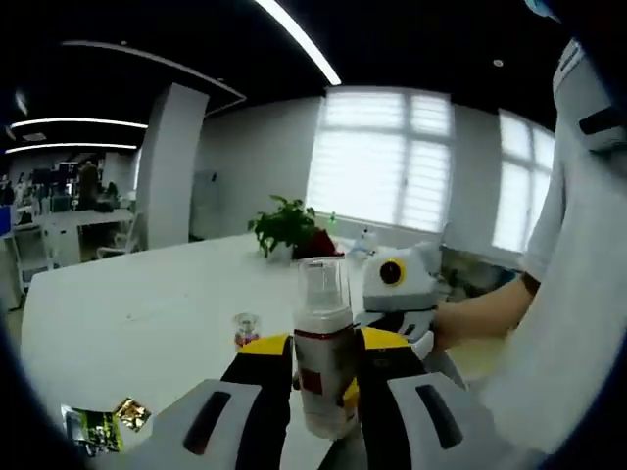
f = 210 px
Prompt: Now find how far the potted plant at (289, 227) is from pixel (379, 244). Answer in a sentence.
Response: I get 1.68 m.

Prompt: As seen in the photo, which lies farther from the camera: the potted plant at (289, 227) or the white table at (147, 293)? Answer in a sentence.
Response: The potted plant is the more distant one.

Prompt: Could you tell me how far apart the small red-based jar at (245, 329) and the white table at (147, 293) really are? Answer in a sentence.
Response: It's about 0.53 m.

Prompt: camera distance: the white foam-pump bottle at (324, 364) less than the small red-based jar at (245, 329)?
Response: yes

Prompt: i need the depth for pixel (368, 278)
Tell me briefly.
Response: Around 0.22 m.

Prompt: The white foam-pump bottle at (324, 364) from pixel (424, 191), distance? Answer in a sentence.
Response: That's roughly 2.55 m.

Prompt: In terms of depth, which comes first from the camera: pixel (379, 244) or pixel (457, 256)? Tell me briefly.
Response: Pixel (457, 256).

